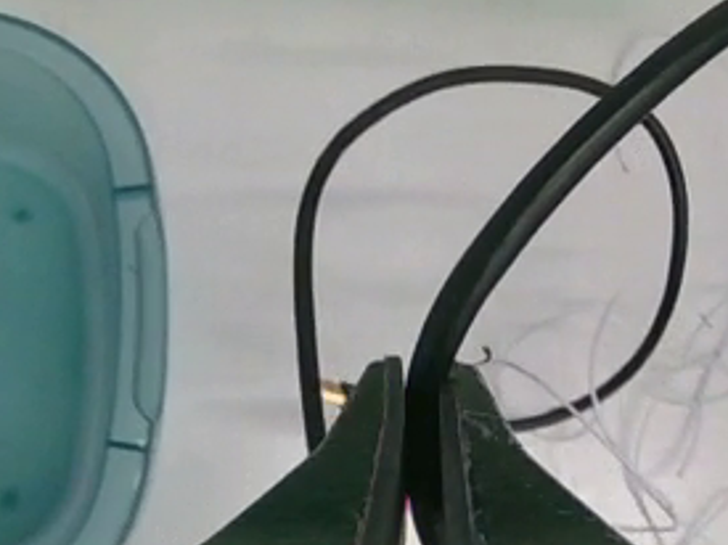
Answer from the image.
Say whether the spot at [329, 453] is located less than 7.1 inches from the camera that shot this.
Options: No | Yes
Yes
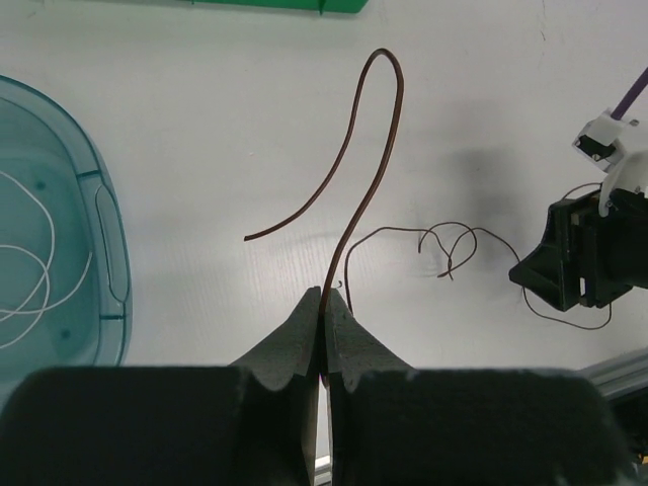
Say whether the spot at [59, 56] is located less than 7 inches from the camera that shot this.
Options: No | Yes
No
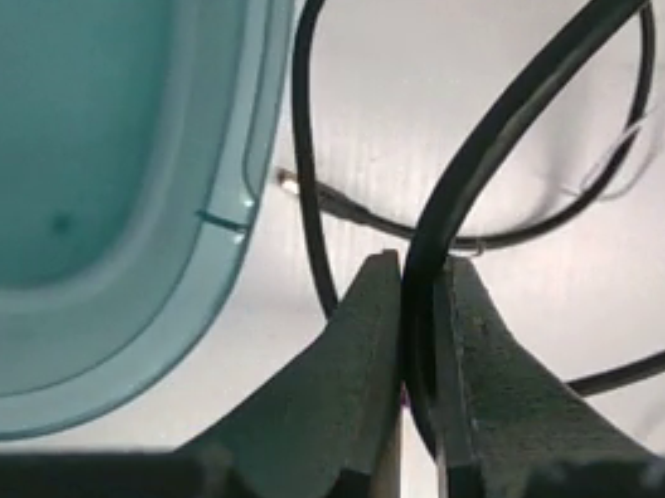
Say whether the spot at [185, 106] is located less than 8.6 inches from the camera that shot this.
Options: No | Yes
No
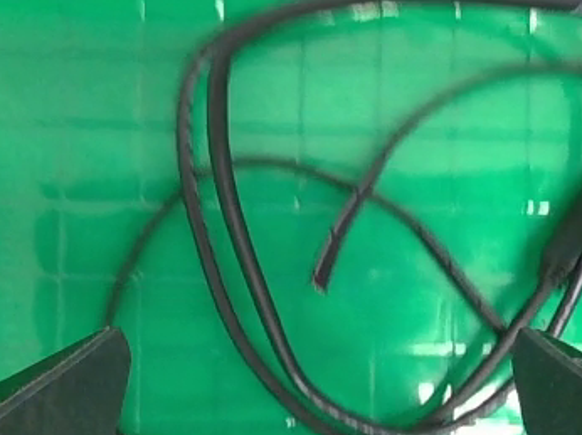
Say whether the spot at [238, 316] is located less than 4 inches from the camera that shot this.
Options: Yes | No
No
